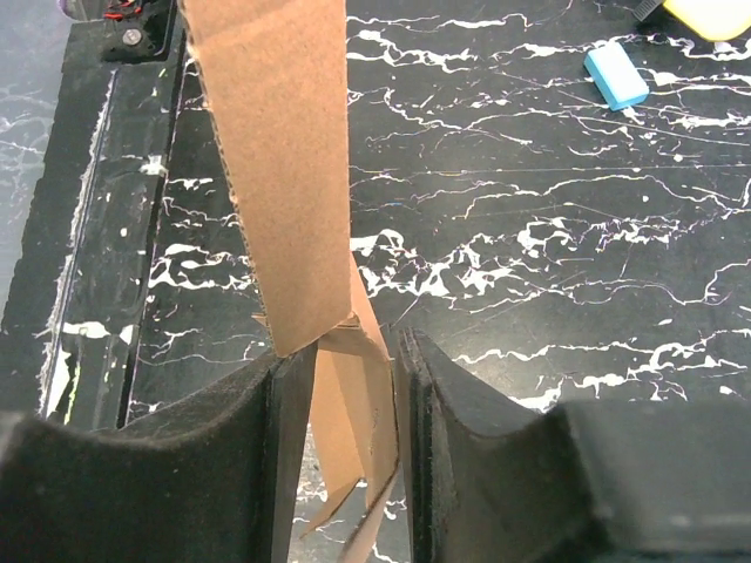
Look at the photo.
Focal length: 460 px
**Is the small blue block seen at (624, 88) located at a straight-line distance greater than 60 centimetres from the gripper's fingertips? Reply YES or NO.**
NO

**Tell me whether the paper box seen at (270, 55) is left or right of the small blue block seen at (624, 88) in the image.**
left

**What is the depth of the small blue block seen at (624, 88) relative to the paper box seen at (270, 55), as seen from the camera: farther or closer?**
farther

